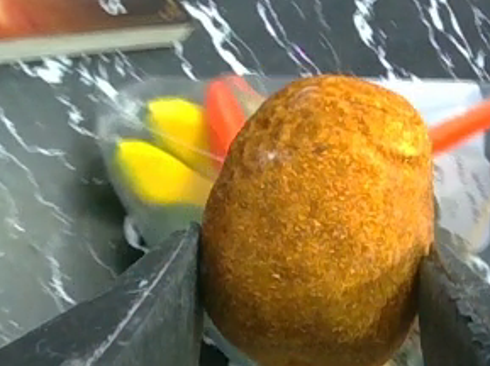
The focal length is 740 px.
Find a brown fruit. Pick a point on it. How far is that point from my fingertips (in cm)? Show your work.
Where the fingertips would meet: at (309, 248), depth ≈ 14.9 cm
Brown fruit: at (319, 200), depth ≈ 12.8 cm
Forward = object depth - fingertip depth = 12.8 - 14.9 = -2.1 cm
Right of the fingertips ≈ 0.2 cm
Down from the fingertips ≈ -1.1 cm
Total distance = √(forward² + right² + down²) = √((-2.1)² + 0.2² + (-1.1)²) = 2.4 cm
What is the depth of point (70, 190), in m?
0.418
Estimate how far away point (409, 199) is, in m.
0.133
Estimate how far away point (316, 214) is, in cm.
12.7
